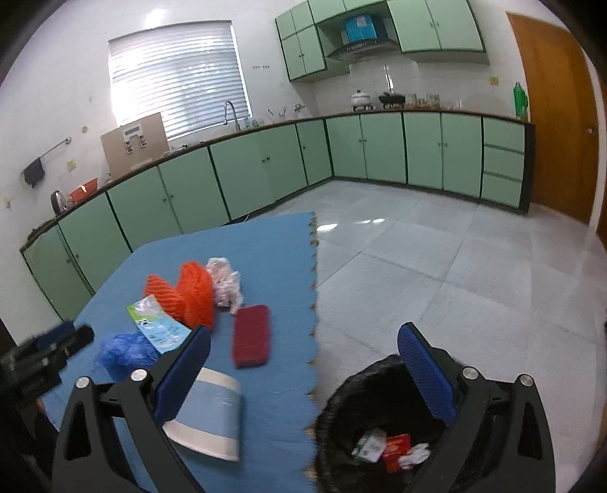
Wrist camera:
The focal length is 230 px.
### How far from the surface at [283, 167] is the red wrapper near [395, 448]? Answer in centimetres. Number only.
216.8

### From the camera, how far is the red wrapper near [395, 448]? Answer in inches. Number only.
14.1

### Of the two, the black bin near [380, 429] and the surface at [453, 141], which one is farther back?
surface at [453, 141]

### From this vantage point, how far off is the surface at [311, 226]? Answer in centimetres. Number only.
44.8

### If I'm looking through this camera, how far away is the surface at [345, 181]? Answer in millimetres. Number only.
2470

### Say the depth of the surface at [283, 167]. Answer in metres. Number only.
2.071

